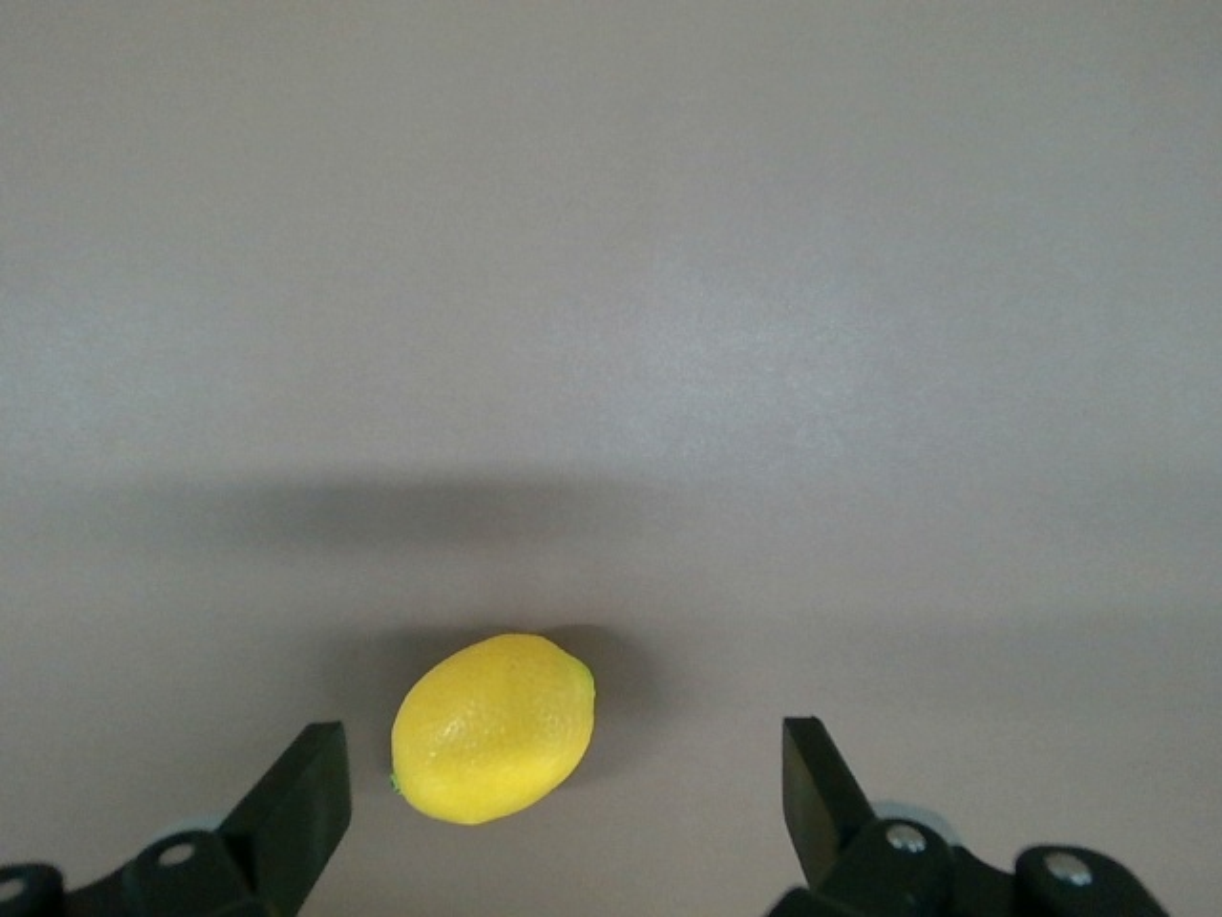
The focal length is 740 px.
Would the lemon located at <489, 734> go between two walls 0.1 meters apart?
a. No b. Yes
b. Yes
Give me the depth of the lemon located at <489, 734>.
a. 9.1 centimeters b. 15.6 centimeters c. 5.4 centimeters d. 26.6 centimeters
d. 26.6 centimeters
